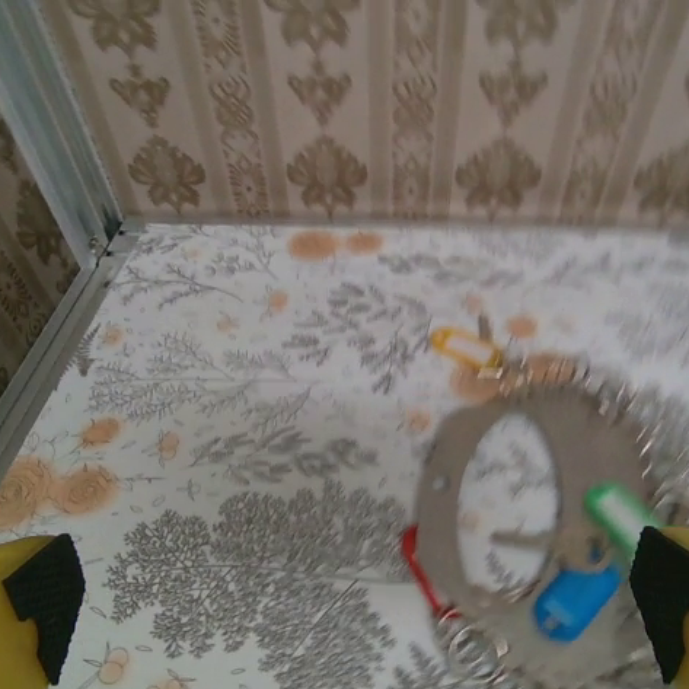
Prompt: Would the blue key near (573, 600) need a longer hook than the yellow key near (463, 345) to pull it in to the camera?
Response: no

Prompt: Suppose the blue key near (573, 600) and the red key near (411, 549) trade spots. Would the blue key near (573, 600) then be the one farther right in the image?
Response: no

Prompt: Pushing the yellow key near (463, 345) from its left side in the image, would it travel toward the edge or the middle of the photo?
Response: the edge

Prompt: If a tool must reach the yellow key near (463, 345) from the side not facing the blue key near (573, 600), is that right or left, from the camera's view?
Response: left

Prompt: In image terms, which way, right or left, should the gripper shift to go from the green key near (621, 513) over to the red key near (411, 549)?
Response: left

